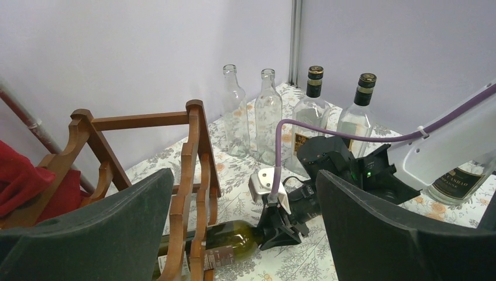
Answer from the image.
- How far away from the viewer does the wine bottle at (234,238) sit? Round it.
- It's about 0.44 m away.
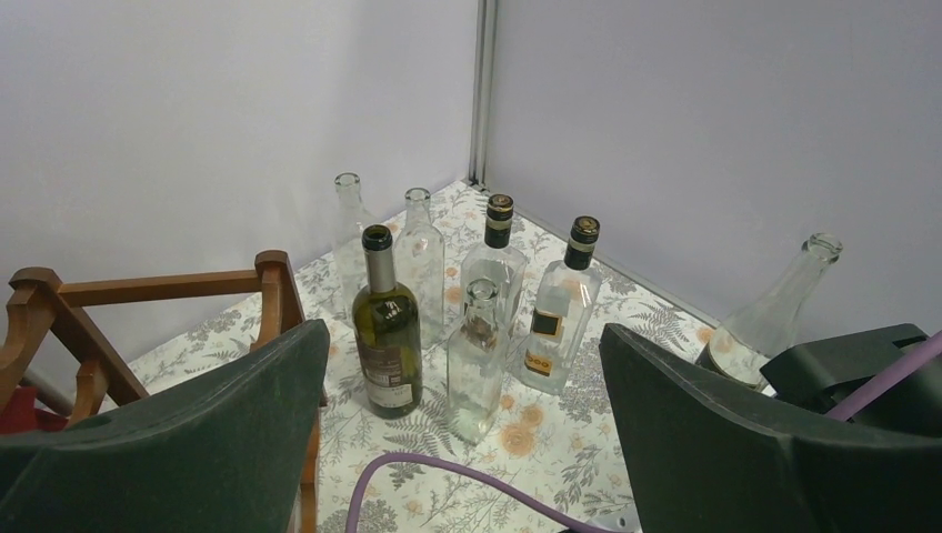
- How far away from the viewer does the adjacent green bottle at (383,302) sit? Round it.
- It's about 0.50 m away.
